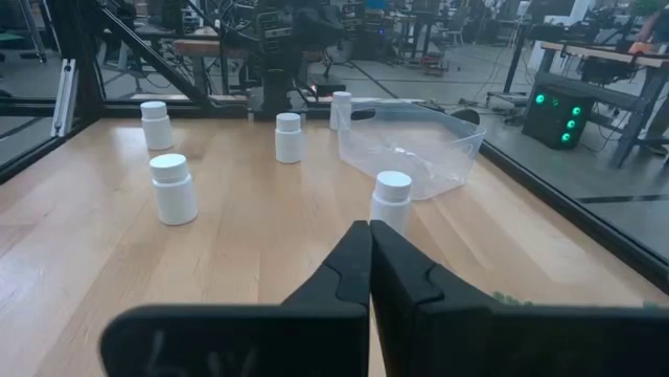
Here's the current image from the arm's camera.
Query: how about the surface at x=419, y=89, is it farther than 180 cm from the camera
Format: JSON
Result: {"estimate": true}
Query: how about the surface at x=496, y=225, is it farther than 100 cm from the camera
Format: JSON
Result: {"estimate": false}
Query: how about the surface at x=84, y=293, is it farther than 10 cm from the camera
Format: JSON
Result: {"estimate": true}
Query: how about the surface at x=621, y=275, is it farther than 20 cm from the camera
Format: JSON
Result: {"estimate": true}
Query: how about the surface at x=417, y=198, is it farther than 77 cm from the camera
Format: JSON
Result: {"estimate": false}
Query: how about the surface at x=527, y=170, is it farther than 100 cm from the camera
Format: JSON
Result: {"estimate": false}
